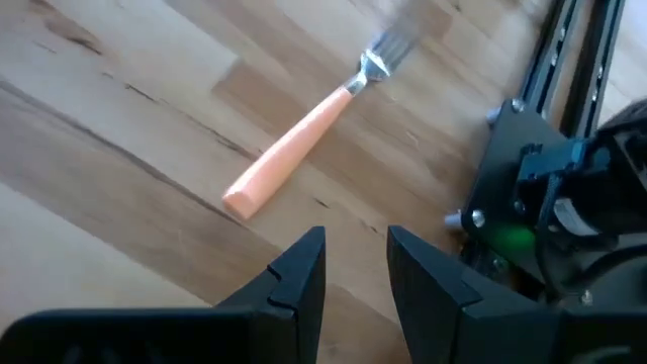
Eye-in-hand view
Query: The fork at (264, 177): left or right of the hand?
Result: Left.
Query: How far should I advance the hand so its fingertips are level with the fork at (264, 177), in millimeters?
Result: About 85 mm.
